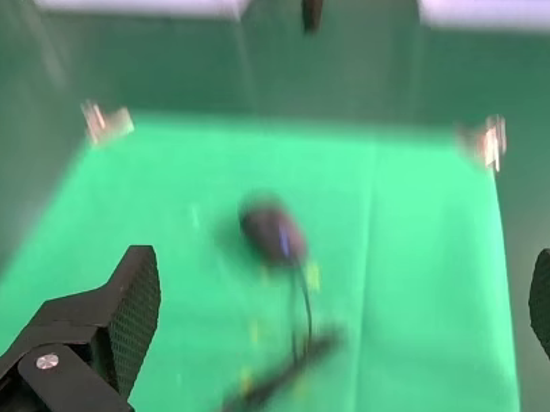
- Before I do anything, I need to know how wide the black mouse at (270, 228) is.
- The width of the black mouse at (270, 228) is 5.5 cm.
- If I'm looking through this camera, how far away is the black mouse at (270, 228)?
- The black mouse at (270, 228) has a depth from the camera of 66.2 cm.
